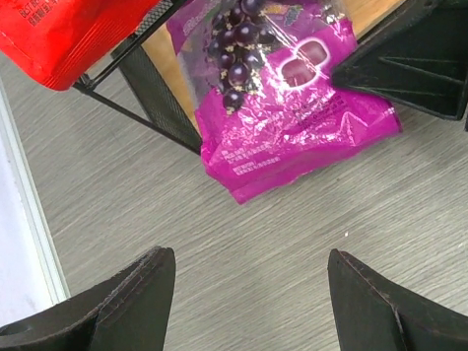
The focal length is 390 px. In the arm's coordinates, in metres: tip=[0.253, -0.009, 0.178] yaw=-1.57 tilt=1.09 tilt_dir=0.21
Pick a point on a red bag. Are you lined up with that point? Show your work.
Red bag: at (55, 21)
Where the gripper would land if it went straight down: (331, 265)
Gap right in the picture ≈ -0.064 m
Gap up in the picture ≈ 0.088 m
Picture right, in the arm's axes = (cos(yaw), sin(yaw)) = (cos(-1.57), sin(-1.57)) = (0.001, -1.000)
Picture up, in the arm's axes = (-sin(yaw), cos(yaw)) = (1.000, 0.001)
Move = gap right × picture right + gap up × picture up = -0.064 × (0.001, -1.000) + 0.088 × (1.000, 0.001) = (0.088, 0.064) m
Goal = tip + move = (0.253, -0.009) + (0.088, 0.064) = (0.341, 0.055) m
Distance to move = √(0.088² + 0.064²) = 0.109 m
Lined up (within 0.02 m)? 0.109 ≥ 0.02, so no
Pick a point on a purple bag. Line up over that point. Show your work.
Purple bag: at (261, 38)
Where the gripper would land if it went straight down: (331, 265)
Gap right in the picture ≈ -0.024 m
Gap up in the picture ≈ 0.144 m
Picture right, in the arm's axes = (cos(yaw), sin(yaw)) = (cos(-1.57), sin(-1.57)) = (0.001, -1.000)
Picture up, in the arm's axes = (-sin(yaw), cos(yaw)) = (1.000, 0.001)
Move = gap right × picture right + gap up × picture up = -0.024 × (0.001, -1.000) + 0.144 × (1.000, 0.001) = (0.144, 0.024) m
Goal = tip + move = (0.253, -0.009) + (0.144, 0.024) = (0.397, 0.015) m
Distance to move = √(0.144² + 0.024²) = 0.146 m
Lined up already (within 0.02 m)? 0.146 ≥ 0.02, so no
